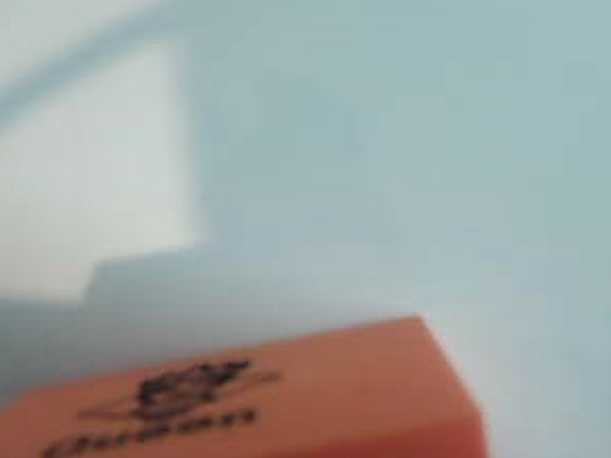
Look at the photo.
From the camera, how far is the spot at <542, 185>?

Approximately 114mm.

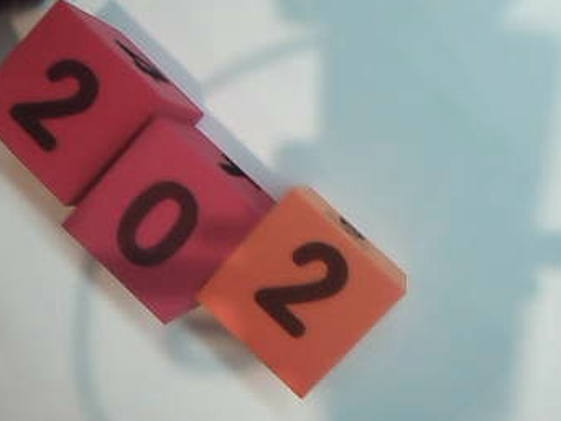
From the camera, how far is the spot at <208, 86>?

Approximately 299mm.

